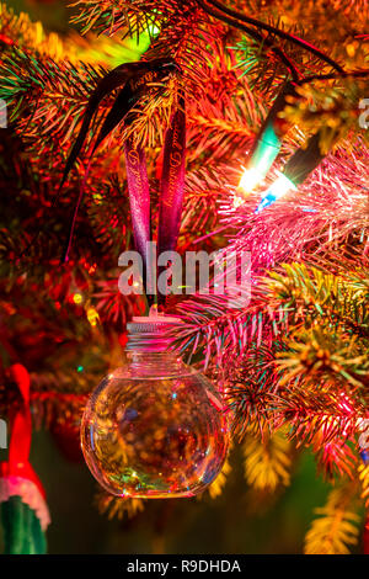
Q1. Give me the range from the camera to the hanging ribbon near (166, 197). A rough figure will do.
A1. Approximately 432 mm

Q2. distance camera the ornament metal cap
A rough figure will do.
A2. Approximately 422 mm

Q3. How far off is the string light near (267, 143) from whoever took this picture? A rough figure will do.
A3. Approximately 404 mm

Q4. Is the separation between the spot at (262, 147) and the camera under 300 mm? Answer yes or no.
A4. No

Q5. Along the viewing direction, how far away is the spot at (33, 263)? A rough figure will do.
A5. Approximately 563 mm

Q6. depth of the spot at (5, 79)
A rough figure will do.
A6. Approximately 446 mm

